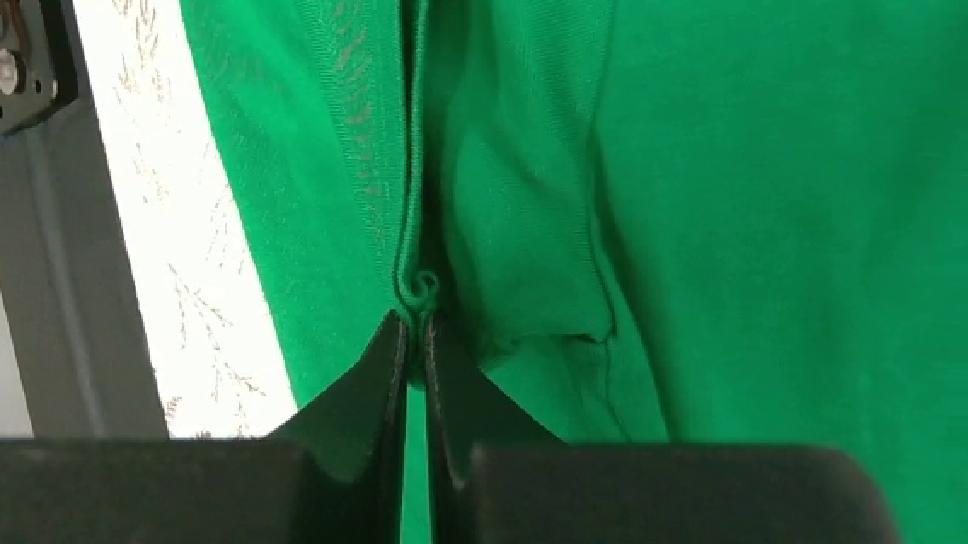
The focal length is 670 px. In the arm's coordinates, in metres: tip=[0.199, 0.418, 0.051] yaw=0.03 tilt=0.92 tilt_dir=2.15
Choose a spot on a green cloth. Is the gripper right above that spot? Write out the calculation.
Green cloth: at (655, 55)
Where the gripper would land: (483, 299)
Gap right in the image ~ 0.044 m
Gap up in the image ~ 0.058 m
Image right, in the arm's axes = (cos(yaw), sin(yaw)) = (cos(0.03), sin(0.03)) = (1.000, 0.030)
Image up, in the arm's axes = (-sin(yaw), cos(yaw)) = (-0.030, 1.000)
Move = gap right * image right + gap up * image up = 0.044 * (1.000, 0.030) + 0.058 * (-0.030, 1.000) = (0.042, 0.059) m
New position = tip + move = (0.199, 0.418) + (0.042, 0.059) = (0.241, 0.477) m
Distance to move = sqrt(0.042**2 + 0.059**2) = 0.072 m
Lined up (within 0.02 m)? 0.072 >= 0.02, so no
